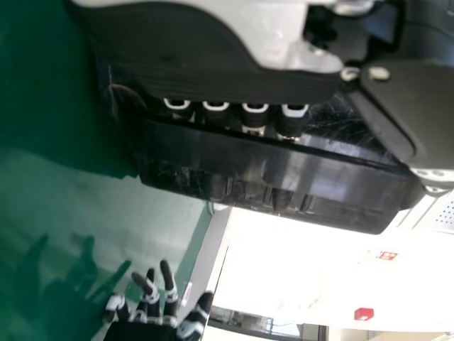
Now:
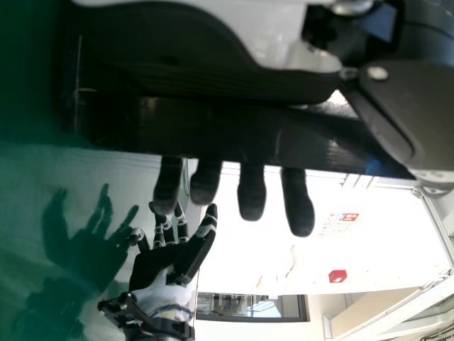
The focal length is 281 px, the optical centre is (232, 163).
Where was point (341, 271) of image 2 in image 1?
[369, 309]
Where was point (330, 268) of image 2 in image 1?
[357, 305]
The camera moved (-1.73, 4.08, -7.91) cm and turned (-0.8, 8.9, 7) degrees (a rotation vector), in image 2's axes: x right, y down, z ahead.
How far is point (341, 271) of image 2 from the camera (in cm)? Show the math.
In image 1: (369, 309)
Lens distortion: too large to triangulate
Estimated depth ≈ 111.9 cm
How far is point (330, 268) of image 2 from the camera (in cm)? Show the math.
In image 1: (357, 305)
Lens distortion: too large to triangulate
Estimated depth ≈ 111.8 cm
